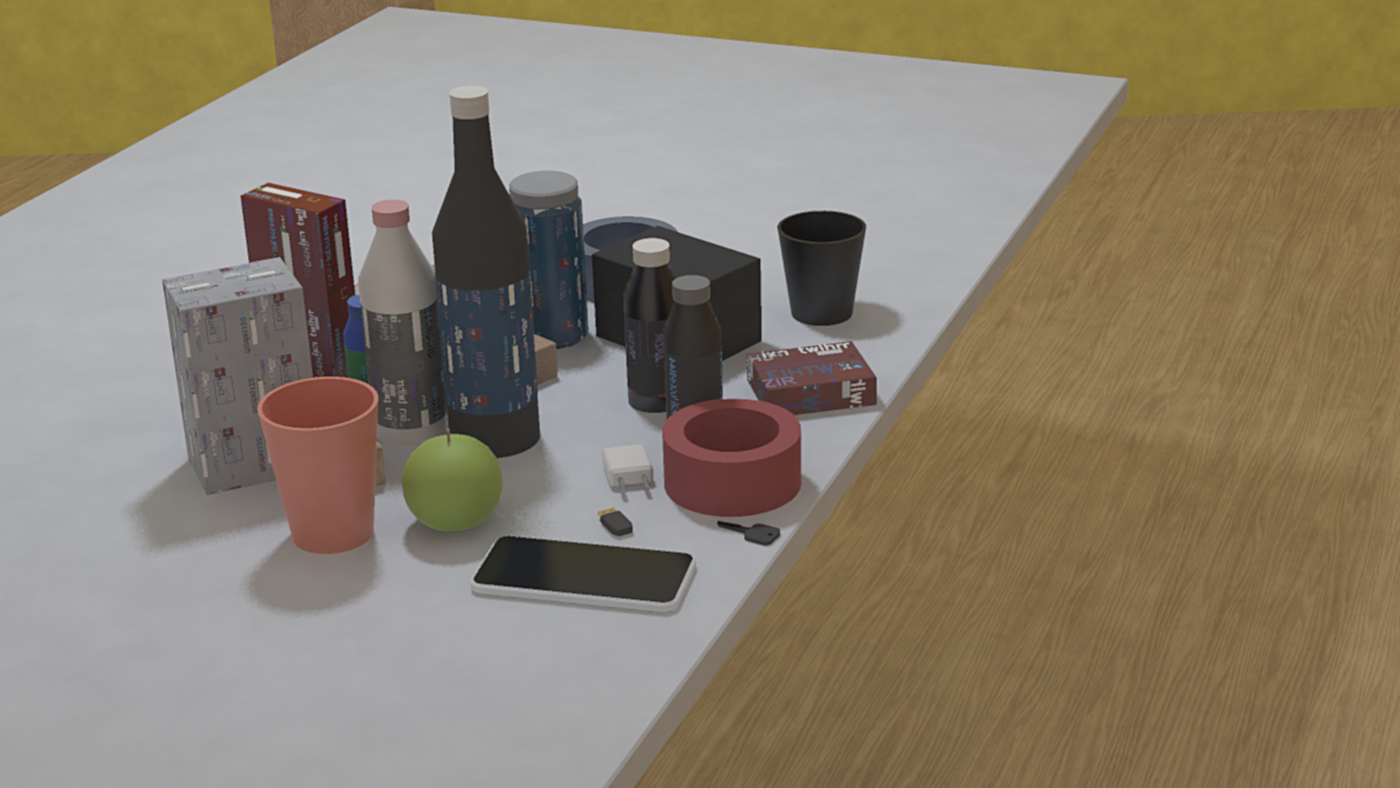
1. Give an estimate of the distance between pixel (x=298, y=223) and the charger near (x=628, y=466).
1.2 feet
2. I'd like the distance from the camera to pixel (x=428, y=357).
5.8 feet
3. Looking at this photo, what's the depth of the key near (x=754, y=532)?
5.4 feet
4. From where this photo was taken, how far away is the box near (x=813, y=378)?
6.0 feet
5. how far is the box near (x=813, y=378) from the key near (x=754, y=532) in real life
0.7 feet
